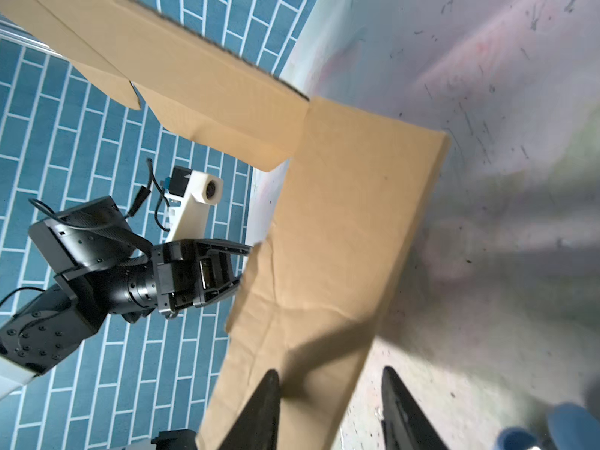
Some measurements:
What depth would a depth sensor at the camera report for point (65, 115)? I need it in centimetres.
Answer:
69.8 cm
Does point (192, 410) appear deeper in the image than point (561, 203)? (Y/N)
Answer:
Y
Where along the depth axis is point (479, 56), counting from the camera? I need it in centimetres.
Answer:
14.7 cm
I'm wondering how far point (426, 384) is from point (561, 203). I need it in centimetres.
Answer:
11.7 cm
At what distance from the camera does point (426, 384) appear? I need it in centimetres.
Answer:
14.6 cm
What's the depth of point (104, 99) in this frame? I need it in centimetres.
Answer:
73.1 cm
